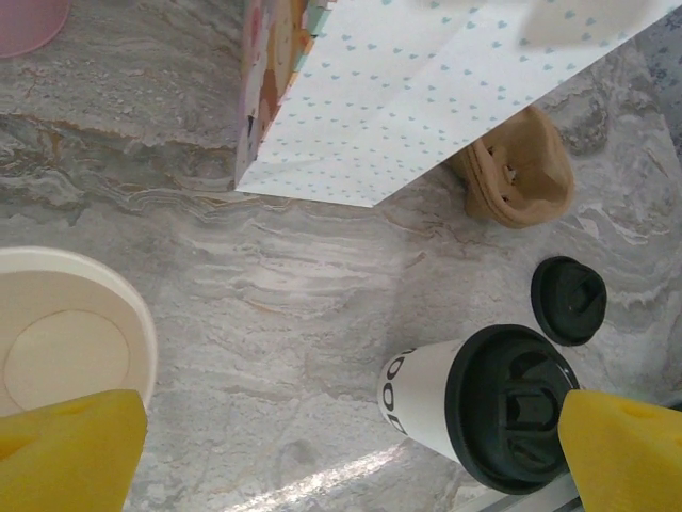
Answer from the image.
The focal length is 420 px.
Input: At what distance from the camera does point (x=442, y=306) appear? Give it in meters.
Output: 0.357 m.
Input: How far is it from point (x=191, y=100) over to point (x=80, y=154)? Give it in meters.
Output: Somewhere around 0.084 m.
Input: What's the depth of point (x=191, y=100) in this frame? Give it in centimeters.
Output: The depth is 30.2 cm.
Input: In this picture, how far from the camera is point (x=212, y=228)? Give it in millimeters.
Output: Roughly 290 mm from the viewpoint.
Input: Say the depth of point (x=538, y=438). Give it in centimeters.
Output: That's 21.2 cm.
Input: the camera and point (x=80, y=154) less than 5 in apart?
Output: no
